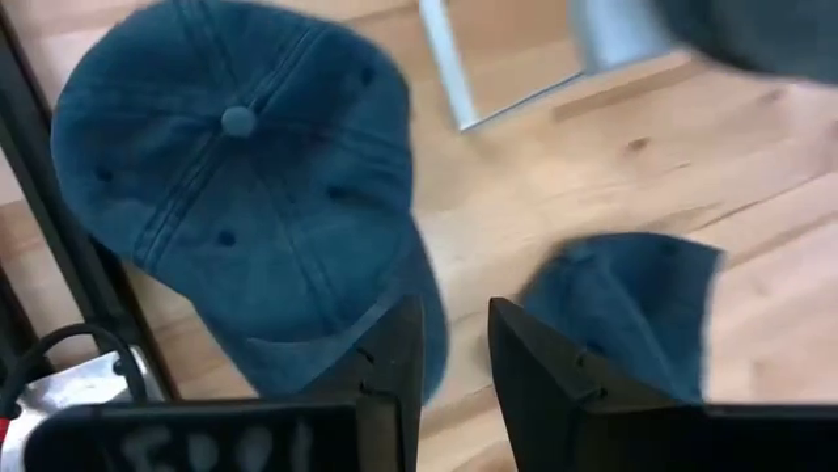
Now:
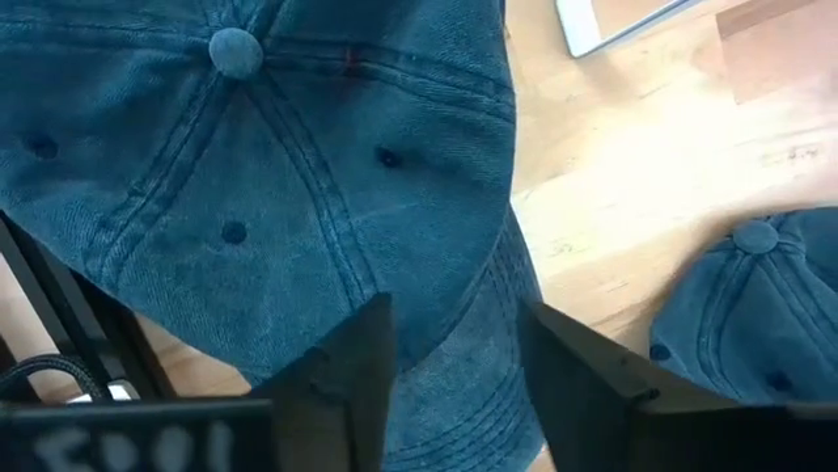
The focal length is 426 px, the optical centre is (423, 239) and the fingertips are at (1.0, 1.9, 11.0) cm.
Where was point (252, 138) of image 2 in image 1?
[242, 177]
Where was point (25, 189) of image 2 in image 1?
[97, 203]
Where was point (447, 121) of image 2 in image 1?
[373, 171]
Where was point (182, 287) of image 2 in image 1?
[198, 270]
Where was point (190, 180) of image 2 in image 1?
[197, 202]
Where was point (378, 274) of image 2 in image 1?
[326, 261]
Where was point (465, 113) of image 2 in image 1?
[384, 167]
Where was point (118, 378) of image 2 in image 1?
[130, 341]
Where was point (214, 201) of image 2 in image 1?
[214, 216]
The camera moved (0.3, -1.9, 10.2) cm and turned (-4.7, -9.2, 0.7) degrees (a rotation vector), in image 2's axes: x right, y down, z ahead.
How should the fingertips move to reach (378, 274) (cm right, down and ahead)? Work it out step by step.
Same point in image 1: (326, 261)
Lens distortion: small
Corrected for the turn = (326, 261) rotated by (4.7, 9.2, -0.7) degrees = (396, 227)
Shift in y = 227 - 274 = -47 px
Pixels from centre = 227 - 239 = -12 px
Depth = (focal length · move down - pixels from centre · move ahead) / shift = (426 · (-1.9) - (-12) · 10.2) / (-47) = (-809.4 - (-122.4)) / (-47) = -687 / (-47) = 14.6 cm
Right of the camera = (x - centre x) · depth / focal length = (378 - 423) · 14.6 / 426 = -1.5 cm
Down from the camera = (y - centre y) · depth / focal length = (274 - 239) · 14.6 / 426 = 1.2 cm
From the fingertips = (right, down, depth) - fingertips = (-1.5, 1.2, 14.6) - (1.0, 1.9, 11.0) = (-2.5, -0.7, 3.6) cm
If I closed now, would that point be between the fingertips? no
